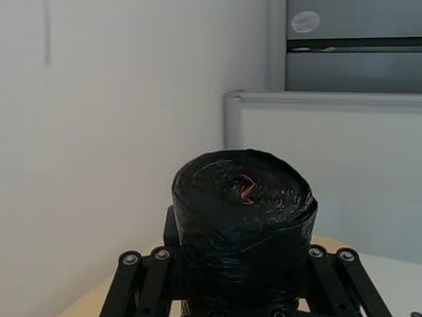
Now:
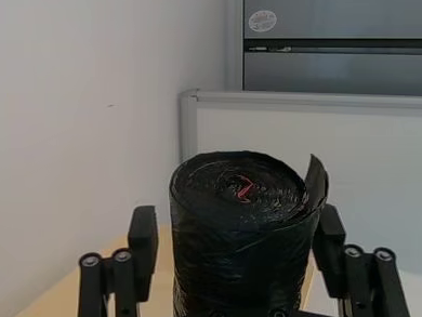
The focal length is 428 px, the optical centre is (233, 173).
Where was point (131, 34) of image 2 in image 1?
[180, 38]
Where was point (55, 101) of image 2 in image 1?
[113, 101]
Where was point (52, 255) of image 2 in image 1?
[108, 243]
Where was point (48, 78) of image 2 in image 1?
[107, 80]
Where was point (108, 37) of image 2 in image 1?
[160, 41]
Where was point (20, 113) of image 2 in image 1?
[82, 112]
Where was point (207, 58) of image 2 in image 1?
[250, 60]
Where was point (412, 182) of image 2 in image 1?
out of view
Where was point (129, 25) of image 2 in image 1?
[178, 30]
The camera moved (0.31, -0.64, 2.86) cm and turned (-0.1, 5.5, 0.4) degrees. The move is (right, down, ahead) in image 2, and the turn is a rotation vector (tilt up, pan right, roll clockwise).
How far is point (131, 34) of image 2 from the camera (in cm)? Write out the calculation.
Match in image 1: (180, 38)
Lens distortion: small
With the camera's turn undone = (180, 38) rotated by (0.1, -5.5, -0.4) degrees = (137, 35)
Disparity in x = 137 - 131 = 6 px, too small to triangulate
Depth ≈ 62.3 cm
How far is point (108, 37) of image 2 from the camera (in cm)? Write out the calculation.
Match in image 1: (160, 41)
Lens distortion: small
With the camera's turn undone = (160, 41) rotated by (0.1, -5.5, -0.4) degrees = (116, 38)
Disparity in x = 116 - 108 = 8 px, too small to triangulate
Depth ≈ 57.1 cm
